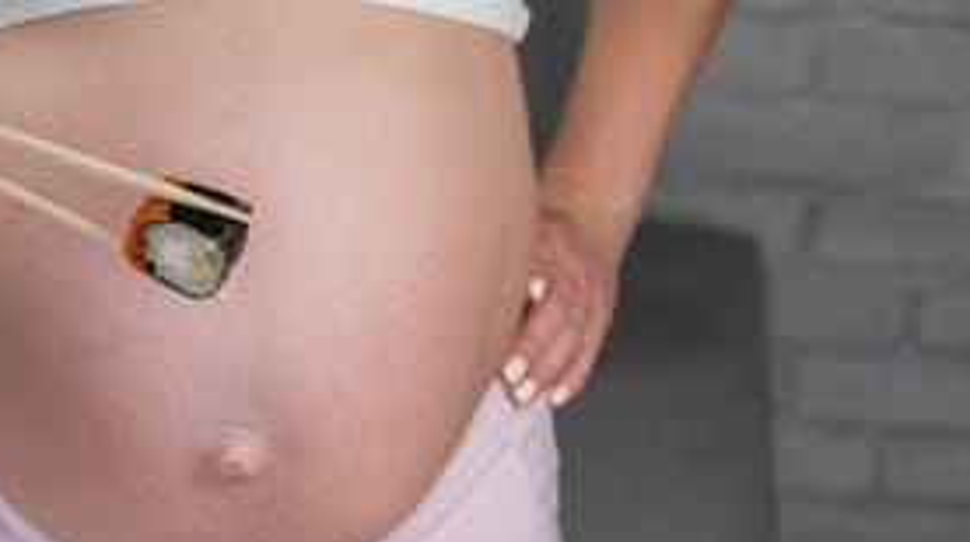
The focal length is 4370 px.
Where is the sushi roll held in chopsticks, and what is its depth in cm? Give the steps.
Pixel: (187, 243)
Edges: (124, 246), (243, 239)
Size in the image = √((243 − 124)² + (246 − 239)²) = 119 px
True size ≈ 4.5 cm
Distance from the camera = focal length × true size ÷ size in the image = 4370 × 4.5 ÷ 119 = 165.3 cm
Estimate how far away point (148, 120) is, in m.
1.807
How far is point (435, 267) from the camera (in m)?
1.861
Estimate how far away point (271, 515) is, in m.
1.855
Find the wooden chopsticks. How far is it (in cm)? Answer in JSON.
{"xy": [12, 138], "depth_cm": 160.1}
